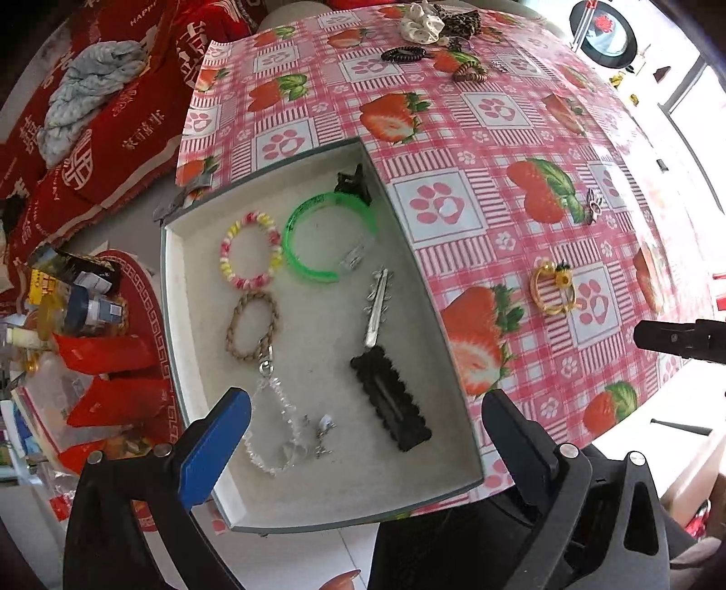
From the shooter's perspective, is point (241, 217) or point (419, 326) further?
point (241, 217)

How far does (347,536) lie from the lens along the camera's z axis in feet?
2.209

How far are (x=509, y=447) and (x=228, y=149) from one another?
369 mm

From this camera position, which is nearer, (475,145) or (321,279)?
(321,279)

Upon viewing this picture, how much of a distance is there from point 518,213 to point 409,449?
8.74 inches

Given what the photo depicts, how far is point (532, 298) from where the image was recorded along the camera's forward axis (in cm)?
20.7

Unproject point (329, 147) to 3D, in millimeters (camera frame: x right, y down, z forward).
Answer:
(-31, -139, 209)

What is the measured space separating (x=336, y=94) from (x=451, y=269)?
253 millimetres

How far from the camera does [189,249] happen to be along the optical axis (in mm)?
239

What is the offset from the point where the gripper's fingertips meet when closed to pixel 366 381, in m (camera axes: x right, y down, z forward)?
(0.001, 0.017, 0.068)

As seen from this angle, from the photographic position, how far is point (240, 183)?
0.214 metres

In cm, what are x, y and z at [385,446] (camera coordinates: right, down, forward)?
(1.4, 10.3, 19.3)

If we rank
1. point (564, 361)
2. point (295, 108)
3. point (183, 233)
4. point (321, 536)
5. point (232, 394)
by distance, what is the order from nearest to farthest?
point (232, 394) → point (564, 361) → point (183, 233) → point (295, 108) → point (321, 536)

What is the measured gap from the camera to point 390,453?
19.2 centimetres

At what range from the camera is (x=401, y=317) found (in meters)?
0.208

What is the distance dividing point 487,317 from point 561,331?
77 millimetres

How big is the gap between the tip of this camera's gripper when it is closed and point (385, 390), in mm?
72

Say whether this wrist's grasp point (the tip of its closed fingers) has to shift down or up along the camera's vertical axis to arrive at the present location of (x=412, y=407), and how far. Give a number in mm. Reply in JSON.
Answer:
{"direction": "down", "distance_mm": 36}

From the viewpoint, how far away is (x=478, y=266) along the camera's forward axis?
0.215 meters

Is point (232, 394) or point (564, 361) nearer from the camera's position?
point (232, 394)

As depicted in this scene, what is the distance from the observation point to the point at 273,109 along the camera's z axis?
267 millimetres

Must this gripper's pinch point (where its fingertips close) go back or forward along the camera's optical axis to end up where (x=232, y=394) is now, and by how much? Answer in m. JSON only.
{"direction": "back", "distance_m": 0.032}

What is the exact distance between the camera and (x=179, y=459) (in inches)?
2.38

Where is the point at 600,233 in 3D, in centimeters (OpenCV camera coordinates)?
(24.6, -8.1, 21.0)

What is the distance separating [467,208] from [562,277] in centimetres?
10.6

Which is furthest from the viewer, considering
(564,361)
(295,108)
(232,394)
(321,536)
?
(321,536)

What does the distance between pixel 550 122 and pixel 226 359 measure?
450 mm
